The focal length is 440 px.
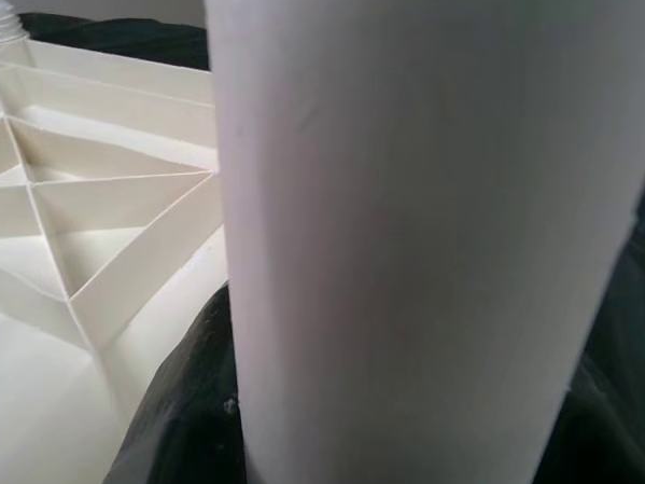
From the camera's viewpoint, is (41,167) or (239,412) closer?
(239,412)

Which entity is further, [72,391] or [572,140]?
[72,391]

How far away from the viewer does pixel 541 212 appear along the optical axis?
0.052 m

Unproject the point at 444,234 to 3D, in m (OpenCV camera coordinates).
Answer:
(0.015, -0.001, 0.053)

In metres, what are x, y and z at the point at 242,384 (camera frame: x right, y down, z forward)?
(-0.011, 0.020, 0.060)

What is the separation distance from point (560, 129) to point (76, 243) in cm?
24.5

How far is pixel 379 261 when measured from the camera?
0.055 metres

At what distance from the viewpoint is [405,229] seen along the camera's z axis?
0.053 m

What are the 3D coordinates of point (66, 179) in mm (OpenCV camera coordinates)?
(-169, -41, 282)

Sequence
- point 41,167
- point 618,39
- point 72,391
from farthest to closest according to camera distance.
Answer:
point 41,167
point 72,391
point 618,39

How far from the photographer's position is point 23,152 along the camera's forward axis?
0.933 feet

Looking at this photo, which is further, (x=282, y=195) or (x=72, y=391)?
(x=72, y=391)

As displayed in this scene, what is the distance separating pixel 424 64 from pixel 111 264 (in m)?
0.177

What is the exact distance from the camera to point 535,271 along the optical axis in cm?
5.5

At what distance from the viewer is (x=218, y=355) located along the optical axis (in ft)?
0.212

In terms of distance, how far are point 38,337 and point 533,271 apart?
0.210m

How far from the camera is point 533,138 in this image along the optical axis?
0.050 m

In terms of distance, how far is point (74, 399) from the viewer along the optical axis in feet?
0.555

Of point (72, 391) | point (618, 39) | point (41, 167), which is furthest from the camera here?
point (41, 167)

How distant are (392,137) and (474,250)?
1.7 cm

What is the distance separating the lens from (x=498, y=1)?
0.046 m

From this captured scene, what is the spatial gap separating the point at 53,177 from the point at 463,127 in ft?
1.003
